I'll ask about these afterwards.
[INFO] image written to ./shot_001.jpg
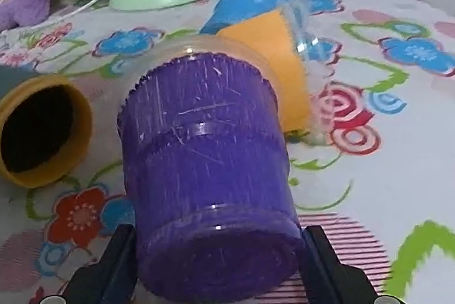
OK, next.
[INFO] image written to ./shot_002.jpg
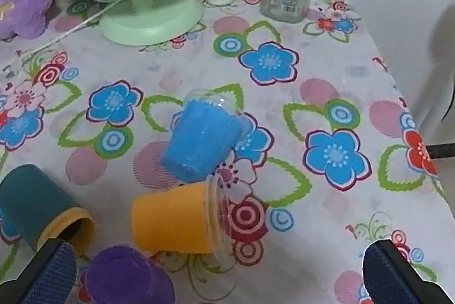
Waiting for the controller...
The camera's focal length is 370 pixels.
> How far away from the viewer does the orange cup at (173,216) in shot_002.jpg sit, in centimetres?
30.9 centimetres
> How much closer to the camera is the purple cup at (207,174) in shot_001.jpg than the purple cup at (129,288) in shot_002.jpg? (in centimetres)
15.1 centimetres
